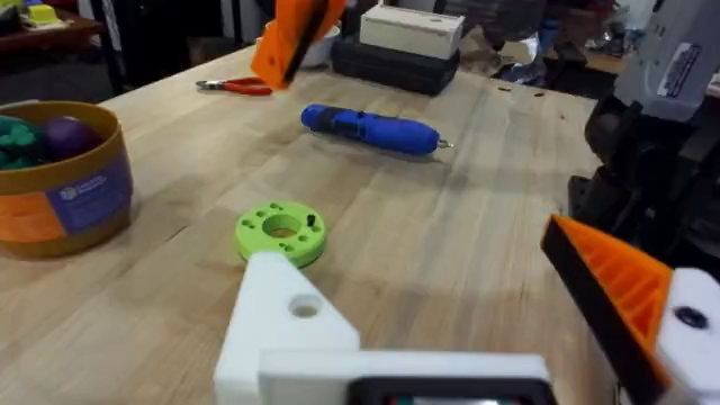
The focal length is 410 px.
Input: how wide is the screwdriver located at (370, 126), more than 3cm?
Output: yep
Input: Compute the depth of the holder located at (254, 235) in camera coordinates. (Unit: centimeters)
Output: ~39.2cm
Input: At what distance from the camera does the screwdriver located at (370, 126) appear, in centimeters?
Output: ~58.0cm
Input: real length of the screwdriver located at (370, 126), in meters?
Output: ~0.209m
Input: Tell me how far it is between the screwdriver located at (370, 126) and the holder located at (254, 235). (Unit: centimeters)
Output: ~26.3cm
